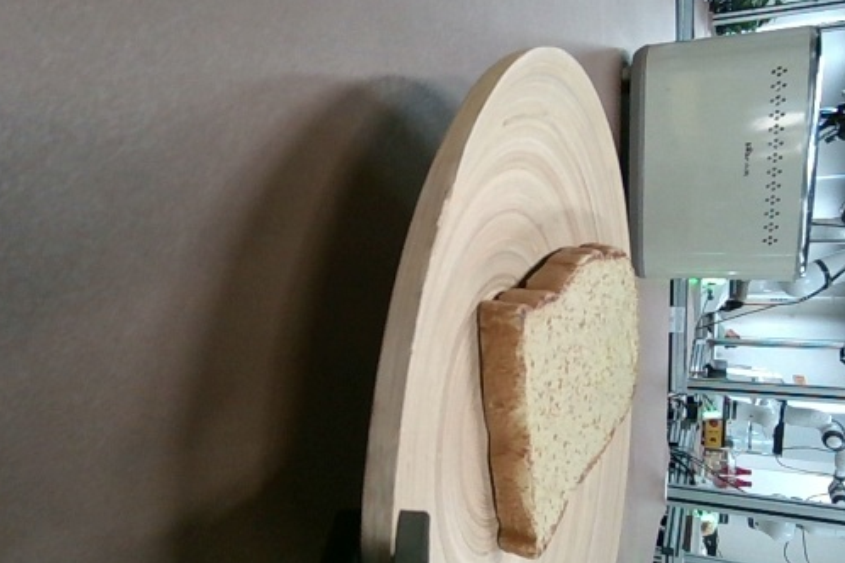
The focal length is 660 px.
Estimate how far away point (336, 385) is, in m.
0.200
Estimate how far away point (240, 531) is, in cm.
16.2
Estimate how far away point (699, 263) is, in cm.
69.1
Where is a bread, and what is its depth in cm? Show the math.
Location: (560, 331)
Edge pixels: (558, 251), (558, 521)
Size in pixels = 521 − 251 = 270 px
Actual size ≈ 11.6 cm
Depth = focal length × actual size / size in pixels = 660 × 11.6 / 270 = 28.4 cm
